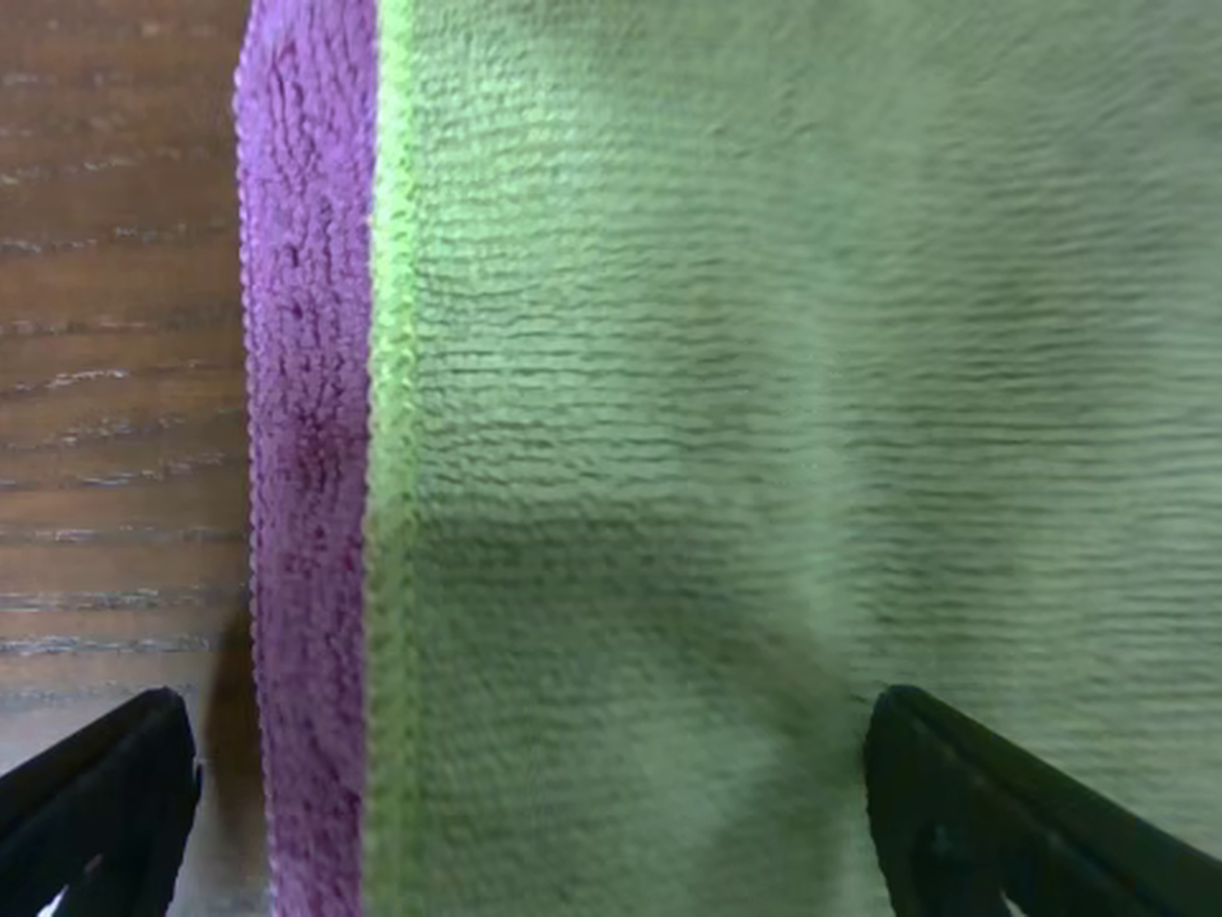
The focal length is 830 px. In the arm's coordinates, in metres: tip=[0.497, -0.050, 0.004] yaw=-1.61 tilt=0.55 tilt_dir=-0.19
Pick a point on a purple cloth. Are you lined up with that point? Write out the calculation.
Purple cloth: pixel (306, 75)
Spot straight below the gripper: (515, 758)
Offset right in the picture: about -0.026 m
Offset up in the picture: about 0.083 m
Picture right, in the arm's axes = (cos(yaw), sin(yaw)) = (cos(-1.61), sin(-1.61)) = (-0.039, -0.999)
Picture up, in the arm's axes = (-sin(yaw), cos(yaw)) = (0.999, -0.039)
Move = offset right * picture right + offset up * picture up = -0.026 * (-0.039, -0.999) + 0.083 * (0.999, -0.039) = (0.084, 0.023) m
Target = tip + move = (0.497, -0.050) + (0.084, 0.023) = (0.581, -0.027) m
Distance to move = sqrt(0.084^2 + 0.023^2) = 0.087 m
Lined up (within 0.02 m)? 0.087 >= 0.02, so no
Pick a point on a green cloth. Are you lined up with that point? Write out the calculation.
Green cloth: pixel (856, 276)
Spot straight below the gripper: (515, 758)
Offset right in the picture: about 0.038 m
Offset up in the picture: about 0.056 m
Picture right, in the arm's axes = (cos(yaw), sin(yaw)) = (cos(-1.61), sin(-1.61)) = (-0.039, -0.999)
Picture up, in the arm's axes = (-sin(yaw), cos(yaw)) = (0.999, -0.039)
Move = offset right * picture right + offset up * picture up = 0.038 * (-0.039, -0.999) + 0.056 * (0.999, -0.039) = (0.054, -0.040) m
Target = tip + move = (0.497, -0.050) + (0.054, -0.040) = (0.551, -0.090) m
Distance to move = sqrt(0.054^2 + (-0.040)^2) = 0.067 m
Lined up (within 0.02 m)? 0.067 >= 0.02, so no
